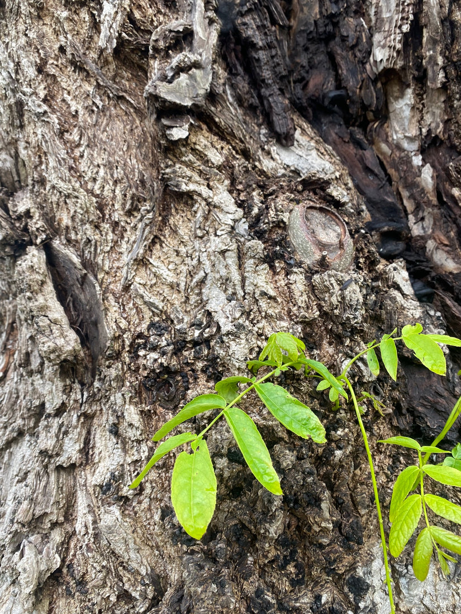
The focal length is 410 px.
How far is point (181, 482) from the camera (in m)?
0.255
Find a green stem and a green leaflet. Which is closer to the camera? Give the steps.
Green stem: pixel (241, 396), depth ≈ 31.1 cm
Green leaflet: pixel (194, 490), depth ≈ 25.2 cm
Depths: 25.2 < 31.1
Closer to the camera: green leaflet
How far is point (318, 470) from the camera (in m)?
0.418
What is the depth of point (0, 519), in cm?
43.8
